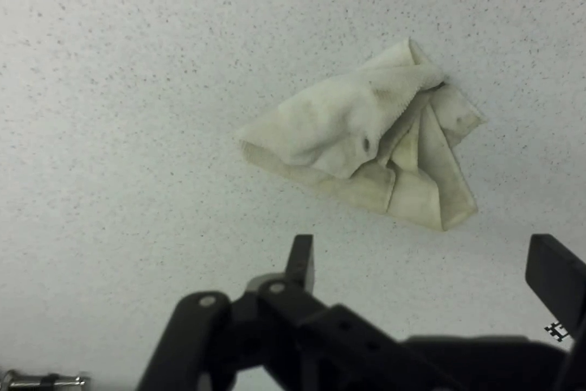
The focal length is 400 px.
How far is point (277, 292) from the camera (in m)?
0.113
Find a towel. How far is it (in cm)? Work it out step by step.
Pixel: (358, 139)
Endpoints: (345, 202), (412, 41)
Size in pixels = sqrt((412 - 345)^2 + (202 - 41)^2) = 174 px
True size: about 14.6 cm
Depth = focal length * true size / size in pixels = 400 * 14.6 / 174 = 33.6 cm
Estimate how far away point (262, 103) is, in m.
0.321
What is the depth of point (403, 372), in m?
0.075
